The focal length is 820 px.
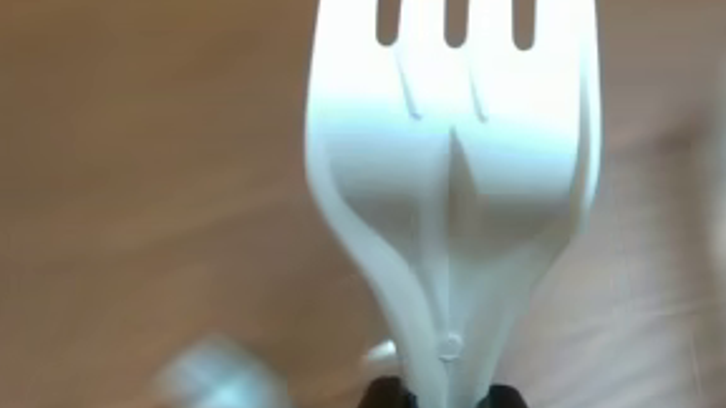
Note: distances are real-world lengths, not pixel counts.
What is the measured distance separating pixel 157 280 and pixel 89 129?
92mm

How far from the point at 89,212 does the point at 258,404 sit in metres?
0.134

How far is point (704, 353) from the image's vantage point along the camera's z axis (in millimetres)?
384

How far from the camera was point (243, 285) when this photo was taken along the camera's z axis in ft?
1.395

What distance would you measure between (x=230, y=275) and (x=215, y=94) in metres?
0.098

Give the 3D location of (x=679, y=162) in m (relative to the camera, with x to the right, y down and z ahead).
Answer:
(0.162, -0.021, 0.404)

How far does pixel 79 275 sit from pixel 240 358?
0.096 m

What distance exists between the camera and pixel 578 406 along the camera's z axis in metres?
0.389

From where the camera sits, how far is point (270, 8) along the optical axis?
0.454 meters

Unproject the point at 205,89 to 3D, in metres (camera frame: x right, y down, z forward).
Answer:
(-0.084, -0.063, 0.450)

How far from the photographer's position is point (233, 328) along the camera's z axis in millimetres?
422

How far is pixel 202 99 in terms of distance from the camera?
449mm

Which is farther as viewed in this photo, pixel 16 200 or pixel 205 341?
pixel 16 200

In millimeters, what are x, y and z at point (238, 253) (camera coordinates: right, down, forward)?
(-62, 24, 429)

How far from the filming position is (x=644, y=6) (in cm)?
42.3

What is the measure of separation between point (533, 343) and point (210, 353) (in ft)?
0.518

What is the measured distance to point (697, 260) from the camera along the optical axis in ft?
1.291

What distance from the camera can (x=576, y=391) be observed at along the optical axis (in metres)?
0.391

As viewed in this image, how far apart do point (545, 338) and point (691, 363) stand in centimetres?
7.0
